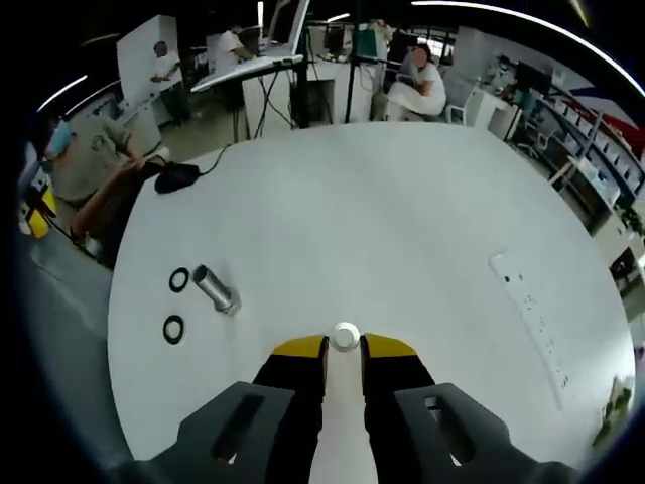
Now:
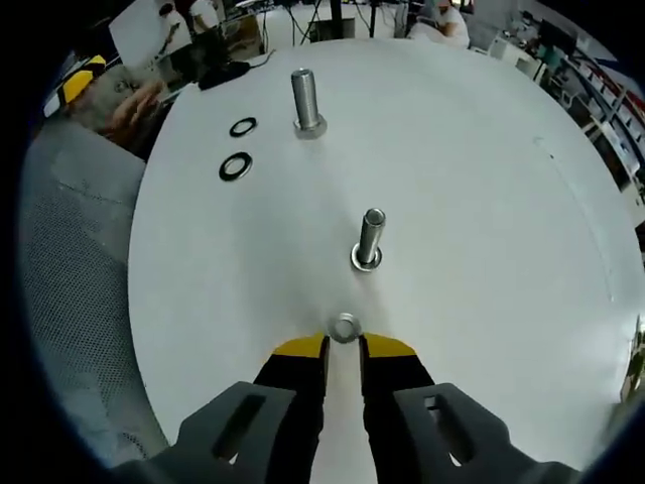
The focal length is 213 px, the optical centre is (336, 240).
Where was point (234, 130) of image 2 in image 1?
[172, 282]
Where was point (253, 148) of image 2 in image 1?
[186, 313]
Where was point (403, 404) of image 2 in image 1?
on the gripper
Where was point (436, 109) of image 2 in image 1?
[364, 262]
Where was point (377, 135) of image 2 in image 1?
[286, 317]
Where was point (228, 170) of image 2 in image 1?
[169, 333]
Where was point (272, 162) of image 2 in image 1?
[199, 336]
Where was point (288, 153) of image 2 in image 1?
[211, 330]
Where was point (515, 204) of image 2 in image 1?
hidden
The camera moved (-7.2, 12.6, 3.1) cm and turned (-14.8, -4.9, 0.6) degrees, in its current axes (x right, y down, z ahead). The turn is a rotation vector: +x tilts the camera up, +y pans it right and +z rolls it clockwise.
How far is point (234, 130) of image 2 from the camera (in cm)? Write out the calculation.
Match in image 1: (172, 282)
Lens distortion: too large to triangulate
Depth by eye ~ 20.5 cm
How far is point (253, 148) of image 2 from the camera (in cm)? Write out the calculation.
Match in image 1: (186, 313)
Lens distortion: too large to triangulate
Depth by eye ~ 18.9 cm
